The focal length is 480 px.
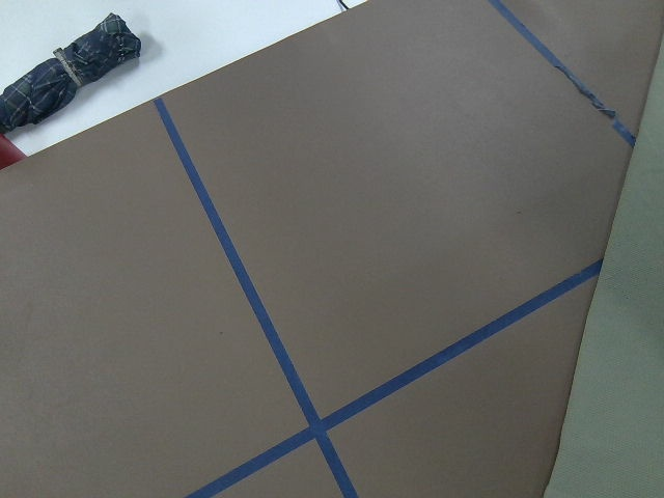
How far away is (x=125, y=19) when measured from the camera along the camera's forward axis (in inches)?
28.94

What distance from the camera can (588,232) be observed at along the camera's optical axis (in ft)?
1.461

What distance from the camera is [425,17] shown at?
563mm

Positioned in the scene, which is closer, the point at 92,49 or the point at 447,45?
the point at 447,45

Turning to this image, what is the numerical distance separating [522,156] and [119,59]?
1.833 ft

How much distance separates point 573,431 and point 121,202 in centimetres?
46.4

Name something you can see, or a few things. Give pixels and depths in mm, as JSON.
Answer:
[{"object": "folded umbrella", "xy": [73, 62], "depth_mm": 656}]

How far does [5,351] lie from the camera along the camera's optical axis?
1.449 feet

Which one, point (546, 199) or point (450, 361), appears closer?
point (450, 361)

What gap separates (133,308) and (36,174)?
202 millimetres

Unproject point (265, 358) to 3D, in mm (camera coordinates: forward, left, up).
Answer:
(421, 59, -93)

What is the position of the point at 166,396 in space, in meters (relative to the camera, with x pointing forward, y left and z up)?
(0.415, 0.143, -0.125)

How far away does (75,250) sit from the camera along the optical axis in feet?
1.566

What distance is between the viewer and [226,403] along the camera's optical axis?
40.9cm

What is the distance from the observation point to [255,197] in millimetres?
486

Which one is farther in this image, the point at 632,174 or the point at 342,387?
the point at 632,174

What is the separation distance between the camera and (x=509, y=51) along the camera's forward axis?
21.01 inches

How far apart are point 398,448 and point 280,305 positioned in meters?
0.157
